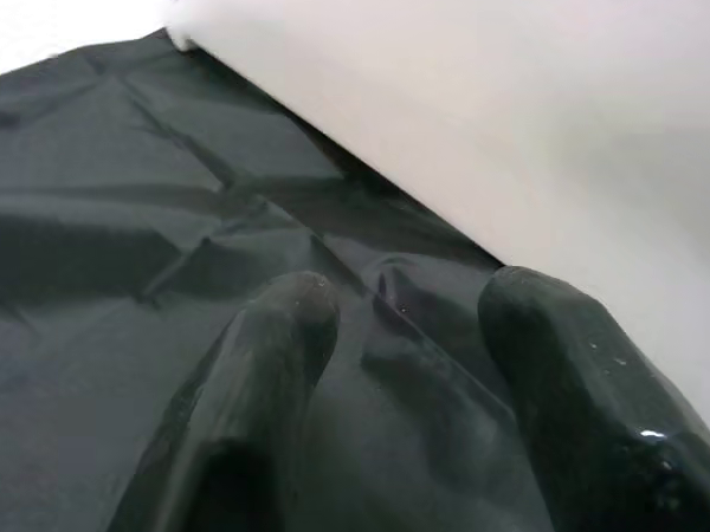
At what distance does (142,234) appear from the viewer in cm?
26.2

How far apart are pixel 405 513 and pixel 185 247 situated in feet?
0.56

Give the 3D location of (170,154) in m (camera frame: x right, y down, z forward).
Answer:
(-0.122, -0.074, 0.319)

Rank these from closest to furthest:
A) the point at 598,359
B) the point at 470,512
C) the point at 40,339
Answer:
the point at 598,359
the point at 470,512
the point at 40,339

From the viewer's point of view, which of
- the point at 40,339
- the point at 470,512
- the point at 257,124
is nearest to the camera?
the point at 470,512

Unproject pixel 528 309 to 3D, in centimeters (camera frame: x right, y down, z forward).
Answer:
(2.8, 0.7, 7.6)

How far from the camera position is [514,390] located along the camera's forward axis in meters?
0.08

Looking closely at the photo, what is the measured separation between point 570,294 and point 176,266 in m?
0.21

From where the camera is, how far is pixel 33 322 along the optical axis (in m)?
0.22

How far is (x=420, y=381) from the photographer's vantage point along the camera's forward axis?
18.8 centimetres

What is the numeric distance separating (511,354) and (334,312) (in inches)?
1.35

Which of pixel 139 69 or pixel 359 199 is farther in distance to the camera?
pixel 139 69

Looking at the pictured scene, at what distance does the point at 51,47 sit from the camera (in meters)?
0.41

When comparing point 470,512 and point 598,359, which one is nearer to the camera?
point 598,359

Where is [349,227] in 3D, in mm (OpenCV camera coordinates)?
(-3, -21, 258)

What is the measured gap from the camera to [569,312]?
69 mm

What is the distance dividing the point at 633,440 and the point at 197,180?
28.5cm

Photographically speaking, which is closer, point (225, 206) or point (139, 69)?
point (225, 206)

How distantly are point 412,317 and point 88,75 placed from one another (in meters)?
0.35

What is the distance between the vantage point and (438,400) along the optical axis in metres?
0.18

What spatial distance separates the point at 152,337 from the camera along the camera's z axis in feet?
0.69

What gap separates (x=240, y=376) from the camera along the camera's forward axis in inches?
2.40
